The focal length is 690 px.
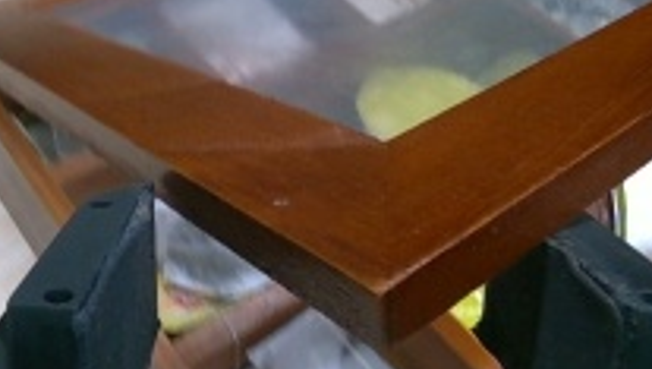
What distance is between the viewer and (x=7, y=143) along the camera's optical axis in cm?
18.5

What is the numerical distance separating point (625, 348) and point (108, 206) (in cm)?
6.5

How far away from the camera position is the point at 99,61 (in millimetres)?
165

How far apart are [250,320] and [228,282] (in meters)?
0.012

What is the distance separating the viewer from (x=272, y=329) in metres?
0.167

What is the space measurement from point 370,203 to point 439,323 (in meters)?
0.098

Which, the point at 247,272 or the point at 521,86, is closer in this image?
the point at 521,86

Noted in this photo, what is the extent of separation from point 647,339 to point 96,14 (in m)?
0.184

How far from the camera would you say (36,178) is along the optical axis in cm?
17.8

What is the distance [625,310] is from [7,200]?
0.199m

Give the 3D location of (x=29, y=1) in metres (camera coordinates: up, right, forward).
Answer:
(0.061, -0.099, 0.221)

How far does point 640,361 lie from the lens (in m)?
0.072

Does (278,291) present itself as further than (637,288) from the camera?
Yes

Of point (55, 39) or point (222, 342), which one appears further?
point (55, 39)

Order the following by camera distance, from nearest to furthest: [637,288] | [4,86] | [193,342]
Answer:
[637,288] < [193,342] < [4,86]

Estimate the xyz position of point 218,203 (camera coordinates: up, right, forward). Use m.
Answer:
(-0.003, -0.014, 0.090)

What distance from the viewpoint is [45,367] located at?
2.68 inches

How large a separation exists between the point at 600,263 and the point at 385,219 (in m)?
0.025

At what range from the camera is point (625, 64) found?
0.345ft

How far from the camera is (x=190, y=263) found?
17.6cm

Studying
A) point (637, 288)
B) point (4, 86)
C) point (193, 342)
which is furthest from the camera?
point (4, 86)

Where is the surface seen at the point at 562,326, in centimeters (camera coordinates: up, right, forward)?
(-1.7, 2.8, 8.3)

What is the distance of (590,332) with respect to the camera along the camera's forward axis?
78mm
